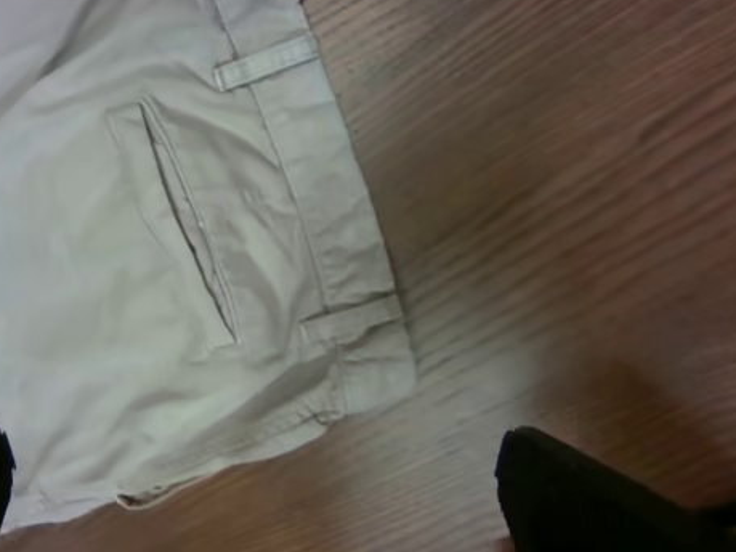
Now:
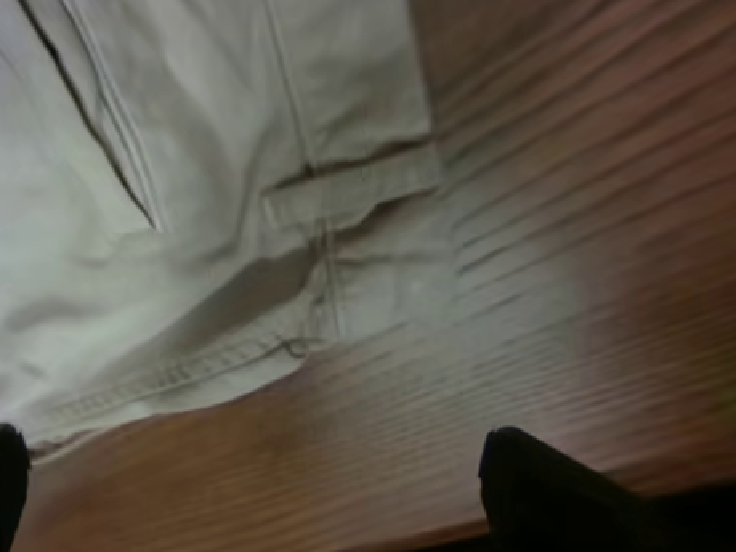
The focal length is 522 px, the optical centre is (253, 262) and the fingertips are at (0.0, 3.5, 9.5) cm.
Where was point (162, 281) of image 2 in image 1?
[239, 375]
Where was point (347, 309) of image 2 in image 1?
[351, 391]
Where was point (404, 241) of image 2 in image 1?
[383, 349]
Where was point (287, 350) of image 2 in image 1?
[316, 419]
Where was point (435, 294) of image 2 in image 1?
[404, 381]
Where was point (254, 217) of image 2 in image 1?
[295, 336]
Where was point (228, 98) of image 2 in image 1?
[281, 269]
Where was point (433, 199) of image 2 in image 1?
[397, 325]
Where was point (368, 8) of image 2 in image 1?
[356, 223]
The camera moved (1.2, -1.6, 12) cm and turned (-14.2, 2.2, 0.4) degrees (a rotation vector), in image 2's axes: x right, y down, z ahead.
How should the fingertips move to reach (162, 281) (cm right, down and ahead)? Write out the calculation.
Same point in image 1: (239, 375)
Lens distortion: small
With the camera's turn undone = (239, 375) rotated by (14.2, -2.2, -0.4) degrees = (220, 244)
Disparity in x = 220 - 162 = 58 px
Pixels from centre = 220 - 253 = -33 px
Depth = (focal length * move right - pixels from centre * move ahead) / disparity = (522 * 1.2 - (-33) * 12) / 58 = (626.4 - (-396)) / 58 = 1022.4 / 58 = 17.6 cm
Right of the camera = (x - centre x) * depth / focal length = (162 - 253) * 17.6 / 522 = -3.1 cm
Down from the camera = (y - centre y) * depth / focal length = (281 - 262) * 17.6 / 522 = 0.6 cm
Offset = (right, down, depth) - fingertips = (-3.1, 0.6, 17.6) - (0.0, 3.5, 9.5) = (-3.1, -2.9, 8.1) cm
If I closed now, would that point be between the fingertips? no
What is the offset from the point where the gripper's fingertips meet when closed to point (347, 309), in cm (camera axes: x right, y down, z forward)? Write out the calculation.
Same point in image 1: (351, 391)
Lens distortion: small
With the camera's turn undone = (351, 391) rotated by (14.2, -2.2, -0.4) degrees = (328, 258)
Disparity in y = 258 - 309 = -51 px
Pixels from centre = 258 - 262 = -4 px
Depth = (focal length * move down - pixels from centre * move ahead) / disparity = (522 * (-1.6) - (-4) * 12) / (-51) = (-835.2 - (-48)) / (-51) = -787.2 / (-51) = 15.4 cm
Right of the camera = (x - centre x) * depth / focal length = (347 - 253) * 15.4 / 522 = 2.8 cm
Down from the camera = (y - centre y) * depth / focal length = (309 - 262) * 15.4 / 522 = 1.4 cm
Offset = (right, down, depth) - fingertips = (2.8, 1.4, 15.4) - (0.0, 3.5, 9.5) = (2.8, -2.1, 5.9) cm
If I closed now, would that point be between the fingertips? no
